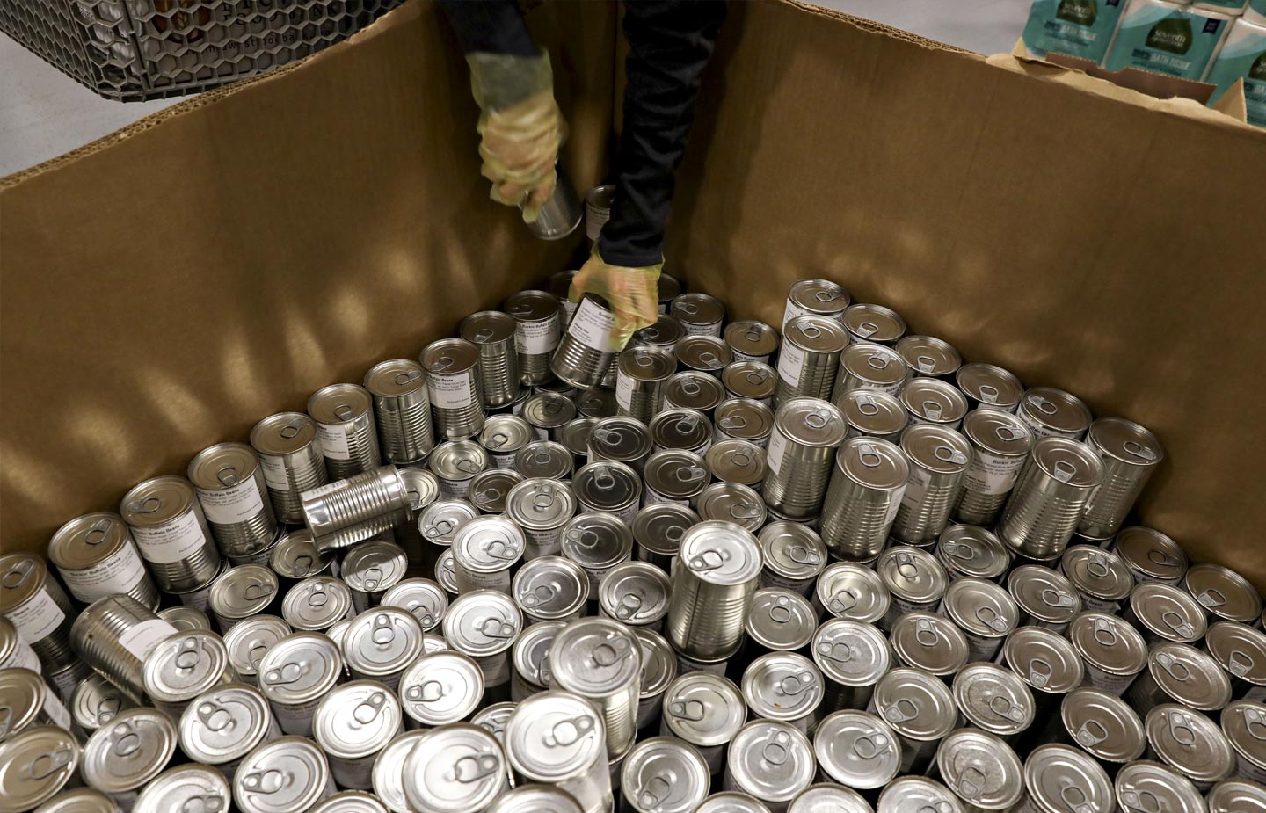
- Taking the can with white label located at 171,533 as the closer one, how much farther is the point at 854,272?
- About 0.199 m further away.
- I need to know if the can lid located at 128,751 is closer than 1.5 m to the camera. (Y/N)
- Y.
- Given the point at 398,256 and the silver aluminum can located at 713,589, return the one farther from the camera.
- The point at 398,256 is the more distant one.
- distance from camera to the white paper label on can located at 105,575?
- Roughly 0.957 m.
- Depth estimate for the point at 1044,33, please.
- Approximately 1.032 m.
